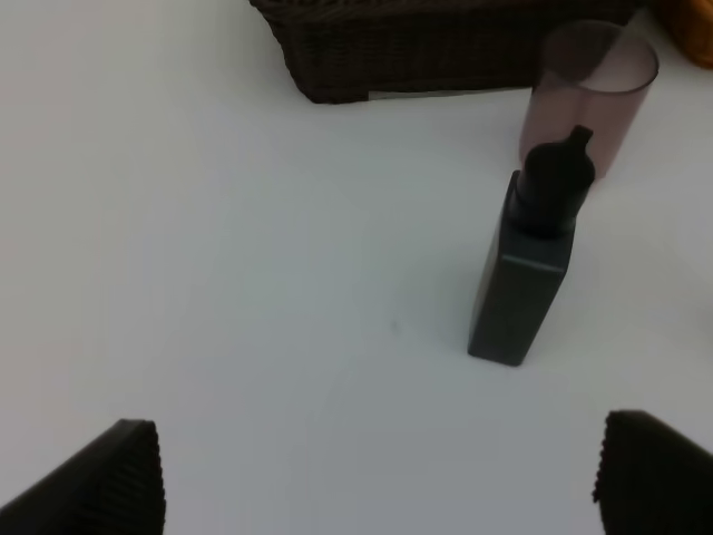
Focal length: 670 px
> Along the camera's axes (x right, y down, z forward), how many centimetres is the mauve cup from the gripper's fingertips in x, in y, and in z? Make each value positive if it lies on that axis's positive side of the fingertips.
[15.0, -16.3, 32.2]
